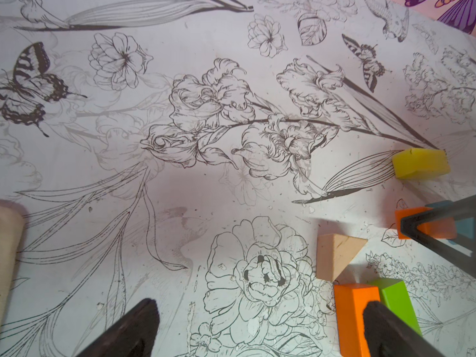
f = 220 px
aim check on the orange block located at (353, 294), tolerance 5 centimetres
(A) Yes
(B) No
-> (B)
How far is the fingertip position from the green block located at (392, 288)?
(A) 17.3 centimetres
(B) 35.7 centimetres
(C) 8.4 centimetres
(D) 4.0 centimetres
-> (A)
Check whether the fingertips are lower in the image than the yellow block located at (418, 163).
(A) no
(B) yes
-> (B)
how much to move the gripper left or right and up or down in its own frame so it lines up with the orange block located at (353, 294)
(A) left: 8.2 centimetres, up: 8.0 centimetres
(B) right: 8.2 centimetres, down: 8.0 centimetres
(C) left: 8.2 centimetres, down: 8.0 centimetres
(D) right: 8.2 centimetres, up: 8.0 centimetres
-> (B)
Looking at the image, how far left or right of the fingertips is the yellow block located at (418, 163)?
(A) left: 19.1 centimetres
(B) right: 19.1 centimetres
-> (B)
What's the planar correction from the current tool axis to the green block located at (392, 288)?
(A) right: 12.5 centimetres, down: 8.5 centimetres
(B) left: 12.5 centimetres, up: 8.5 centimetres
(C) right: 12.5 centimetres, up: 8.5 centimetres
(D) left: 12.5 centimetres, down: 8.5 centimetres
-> (A)
